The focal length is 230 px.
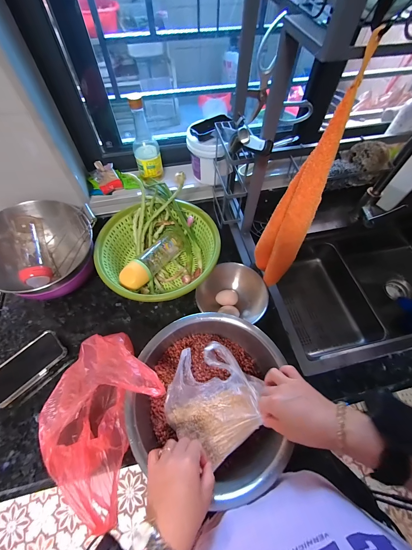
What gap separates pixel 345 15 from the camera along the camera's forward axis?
20.2 centimetres

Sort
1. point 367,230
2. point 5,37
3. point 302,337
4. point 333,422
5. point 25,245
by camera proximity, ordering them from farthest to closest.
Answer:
point 367,230 → point 302,337 → point 25,245 → point 5,37 → point 333,422

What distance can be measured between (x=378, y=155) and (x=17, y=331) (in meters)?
0.98

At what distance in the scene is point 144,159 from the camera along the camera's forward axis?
0.61 m

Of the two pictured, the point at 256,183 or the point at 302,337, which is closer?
the point at 256,183

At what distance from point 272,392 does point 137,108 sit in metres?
0.63

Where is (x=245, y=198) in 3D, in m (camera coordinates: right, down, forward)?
(0.090, -0.173, 0.526)

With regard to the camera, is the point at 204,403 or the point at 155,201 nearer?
the point at 204,403

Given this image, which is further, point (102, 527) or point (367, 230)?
point (367, 230)

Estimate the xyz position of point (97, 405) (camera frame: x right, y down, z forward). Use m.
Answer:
(-0.222, 0.266, 0.475)

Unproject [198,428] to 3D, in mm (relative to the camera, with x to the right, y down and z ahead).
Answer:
(-14, 271, 410)

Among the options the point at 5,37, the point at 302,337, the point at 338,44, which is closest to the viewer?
the point at 338,44

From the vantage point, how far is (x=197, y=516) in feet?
0.93

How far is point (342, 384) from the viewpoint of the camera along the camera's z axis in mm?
504

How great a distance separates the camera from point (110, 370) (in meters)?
0.38

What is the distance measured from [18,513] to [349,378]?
150.2 cm

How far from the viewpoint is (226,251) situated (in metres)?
0.69

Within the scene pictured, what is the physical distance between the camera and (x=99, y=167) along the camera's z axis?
0.64 m

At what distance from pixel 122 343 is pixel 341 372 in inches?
18.50

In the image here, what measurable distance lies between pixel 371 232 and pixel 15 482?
1412 mm

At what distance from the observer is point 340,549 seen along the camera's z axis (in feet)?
0.66

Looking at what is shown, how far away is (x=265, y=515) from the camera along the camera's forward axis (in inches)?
11.42

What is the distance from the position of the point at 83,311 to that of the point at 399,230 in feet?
4.00
